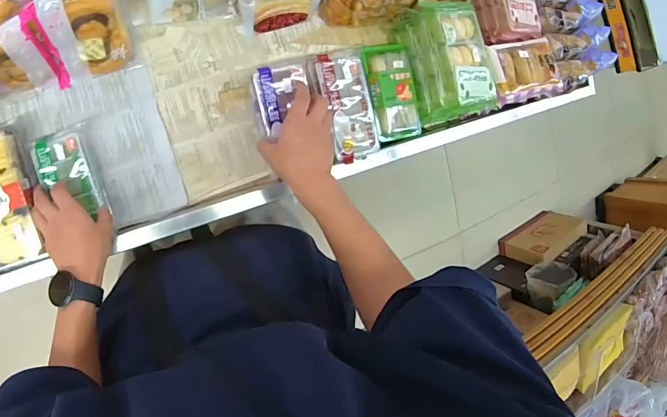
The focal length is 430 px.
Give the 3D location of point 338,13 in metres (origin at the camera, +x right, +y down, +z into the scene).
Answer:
(0.023, -0.323, 0.663)

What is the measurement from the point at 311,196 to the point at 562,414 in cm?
36.9

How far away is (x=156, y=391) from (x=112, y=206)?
0.41 m

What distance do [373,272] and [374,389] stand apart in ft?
0.71

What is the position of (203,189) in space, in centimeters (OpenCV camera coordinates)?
(-20.6, -3.1, 65.4)

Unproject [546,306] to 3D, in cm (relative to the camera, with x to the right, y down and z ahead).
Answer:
(86.8, 36.6, 151.1)

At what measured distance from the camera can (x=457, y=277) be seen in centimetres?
42.5

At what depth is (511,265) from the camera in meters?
1.81

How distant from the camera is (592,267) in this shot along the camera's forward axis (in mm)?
1639

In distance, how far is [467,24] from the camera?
0.64m

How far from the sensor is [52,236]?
439 mm

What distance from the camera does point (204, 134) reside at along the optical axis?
643 mm

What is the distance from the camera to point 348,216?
50.9cm

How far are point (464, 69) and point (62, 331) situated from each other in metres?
0.68

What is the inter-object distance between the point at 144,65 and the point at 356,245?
41.9cm

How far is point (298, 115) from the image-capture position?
561mm

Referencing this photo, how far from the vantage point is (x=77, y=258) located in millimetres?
431

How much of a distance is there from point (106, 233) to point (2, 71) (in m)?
0.29
